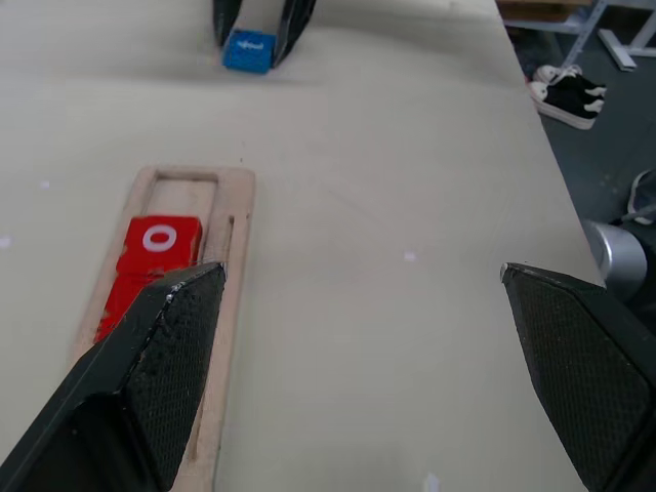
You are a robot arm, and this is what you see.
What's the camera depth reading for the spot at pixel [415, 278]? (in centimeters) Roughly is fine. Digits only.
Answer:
18
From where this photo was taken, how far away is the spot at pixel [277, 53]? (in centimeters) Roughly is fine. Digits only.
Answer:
25
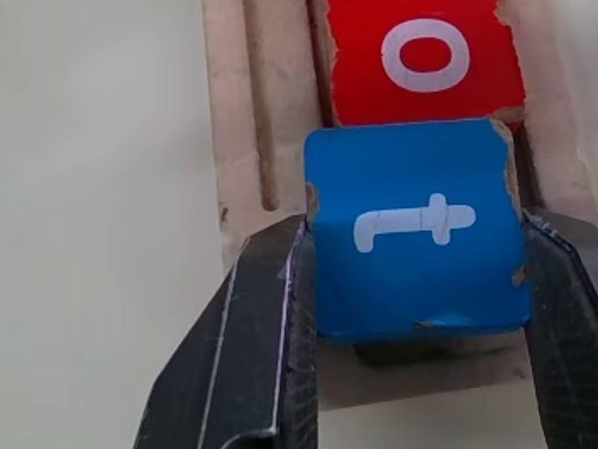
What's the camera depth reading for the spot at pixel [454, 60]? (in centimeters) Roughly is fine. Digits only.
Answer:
11
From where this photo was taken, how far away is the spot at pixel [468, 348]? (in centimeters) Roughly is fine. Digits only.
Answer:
10
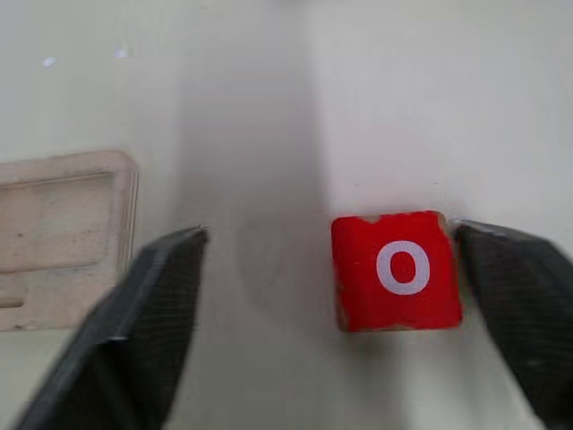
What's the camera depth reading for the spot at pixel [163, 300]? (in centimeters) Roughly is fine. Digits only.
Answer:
7
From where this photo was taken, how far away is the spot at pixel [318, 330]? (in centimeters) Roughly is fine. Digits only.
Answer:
10
